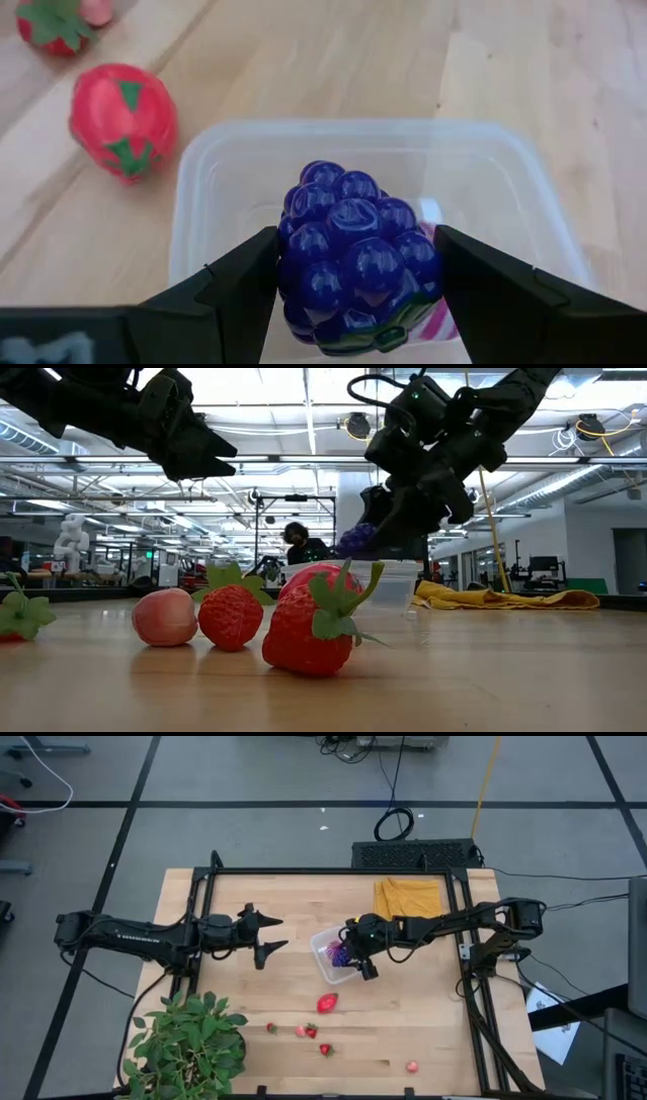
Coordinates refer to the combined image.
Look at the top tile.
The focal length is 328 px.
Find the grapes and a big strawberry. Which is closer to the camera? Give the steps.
Grapes: at (353, 257), depth: about 7.5 cm
Big strawberry: at (124, 119), depth: about 14.6 cm
Comparison: 7.5 < 14.6
Answer: grapes
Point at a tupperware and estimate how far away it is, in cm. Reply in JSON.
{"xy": [202, 192], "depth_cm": 13.2}
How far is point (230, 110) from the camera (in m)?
0.207
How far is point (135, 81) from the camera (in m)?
0.154
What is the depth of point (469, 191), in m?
0.198
